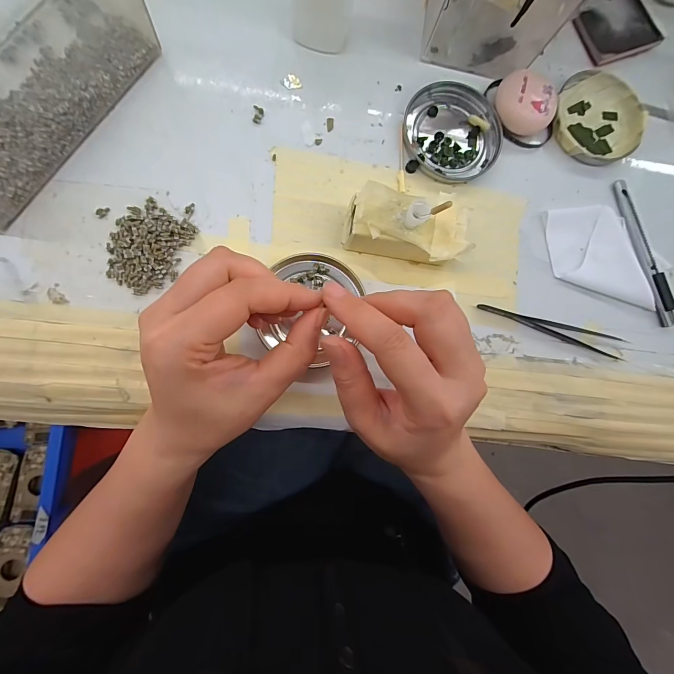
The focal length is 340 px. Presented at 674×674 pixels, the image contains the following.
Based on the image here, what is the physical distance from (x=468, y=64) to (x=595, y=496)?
1.534 metres

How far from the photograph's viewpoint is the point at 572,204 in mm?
282

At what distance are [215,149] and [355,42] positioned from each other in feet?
0.468

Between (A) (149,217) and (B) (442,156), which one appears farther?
(B) (442,156)

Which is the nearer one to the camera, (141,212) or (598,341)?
(141,212)

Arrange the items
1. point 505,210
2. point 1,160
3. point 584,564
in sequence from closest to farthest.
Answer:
point 1,160 < point 505,210 < point 584,564

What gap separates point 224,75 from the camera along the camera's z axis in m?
0.258

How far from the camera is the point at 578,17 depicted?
0.294 metres

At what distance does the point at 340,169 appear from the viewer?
0.263 meters

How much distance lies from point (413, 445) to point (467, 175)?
0.219 metres

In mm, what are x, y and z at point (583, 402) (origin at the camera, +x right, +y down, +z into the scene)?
(191, 50, 265)

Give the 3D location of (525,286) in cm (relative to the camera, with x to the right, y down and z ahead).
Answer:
(15.0, -4.0, 27.3)

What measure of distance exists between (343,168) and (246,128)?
0.252 feet

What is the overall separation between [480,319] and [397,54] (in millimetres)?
225

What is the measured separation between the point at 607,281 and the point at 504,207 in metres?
0.104

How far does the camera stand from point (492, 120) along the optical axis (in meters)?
0.279

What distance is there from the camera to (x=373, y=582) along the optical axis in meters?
0.236

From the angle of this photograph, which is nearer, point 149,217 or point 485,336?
point 149,217

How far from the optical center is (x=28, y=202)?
0.231 m

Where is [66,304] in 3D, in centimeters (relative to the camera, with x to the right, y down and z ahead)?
(-18.1, -2.2, 23.0)

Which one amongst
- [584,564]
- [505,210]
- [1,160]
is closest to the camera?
[1,160]

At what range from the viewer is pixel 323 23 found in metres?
0.260

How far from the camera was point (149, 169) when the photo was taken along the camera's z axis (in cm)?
24.7
